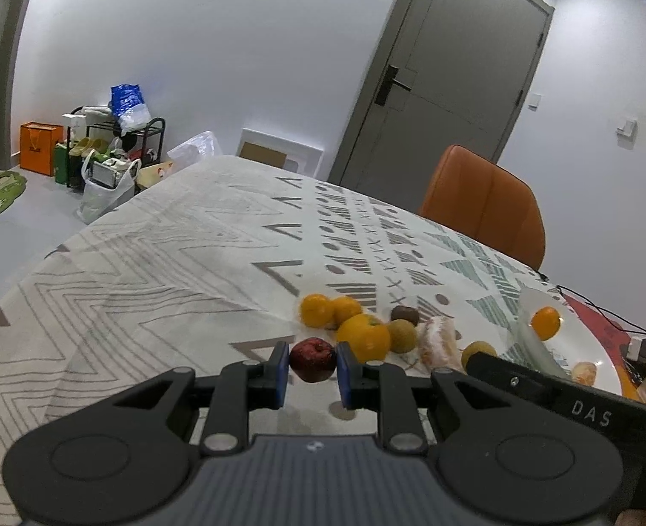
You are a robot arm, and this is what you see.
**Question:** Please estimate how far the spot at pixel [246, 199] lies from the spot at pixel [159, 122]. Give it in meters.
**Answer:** 1.575

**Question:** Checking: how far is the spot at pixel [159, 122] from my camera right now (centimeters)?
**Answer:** 150.2

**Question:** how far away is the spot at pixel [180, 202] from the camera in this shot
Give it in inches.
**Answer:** 12.4

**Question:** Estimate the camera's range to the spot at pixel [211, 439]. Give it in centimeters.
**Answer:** 5.8

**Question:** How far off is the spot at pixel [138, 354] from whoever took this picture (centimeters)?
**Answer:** 15.6

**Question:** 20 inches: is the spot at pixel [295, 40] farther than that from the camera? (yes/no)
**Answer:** yes

